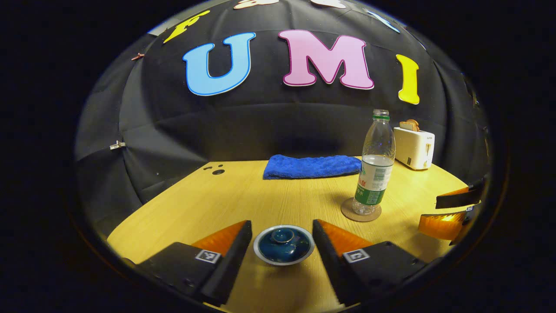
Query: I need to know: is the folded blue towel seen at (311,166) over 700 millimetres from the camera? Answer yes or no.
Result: No
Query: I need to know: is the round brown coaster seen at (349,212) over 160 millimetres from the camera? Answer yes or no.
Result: Yes
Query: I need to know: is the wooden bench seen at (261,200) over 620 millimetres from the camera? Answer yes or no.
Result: No
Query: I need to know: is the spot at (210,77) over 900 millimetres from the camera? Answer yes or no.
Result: No
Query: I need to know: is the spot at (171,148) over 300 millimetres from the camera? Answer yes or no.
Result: Yes
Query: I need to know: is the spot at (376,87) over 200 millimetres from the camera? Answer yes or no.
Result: Yes
